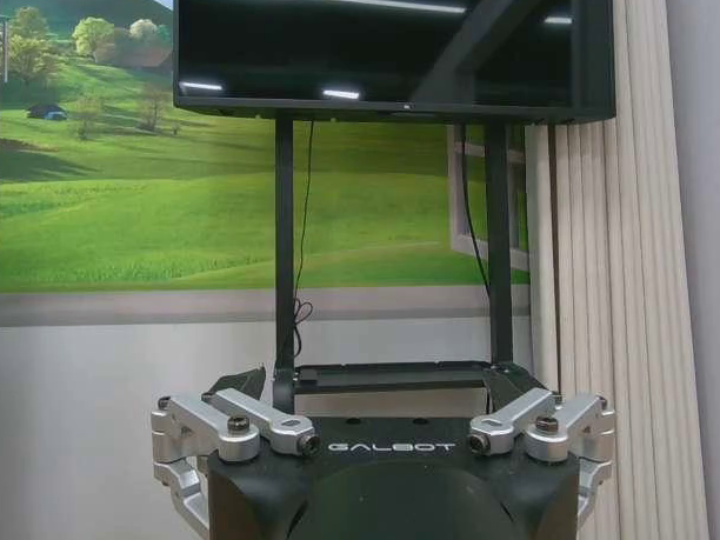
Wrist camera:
Depth-wise, which is further back, the TV stand @ (387, 380) or the spot at (18, 199)?

spot at (18, 199)

Give me the depth of the spot at (79, 226). Use centimetres. A rough figure will do.

115

distance from camera to the spot at (353, 407)? Use centimetres. A rough figure will do.

117

Does the spot at (530, 41) lie beyond 150 centimetres of the camera?

no

The spot at (221, 11) and the spot at (595, 192): which of them is farther from the lens?

spot at (595, 192)

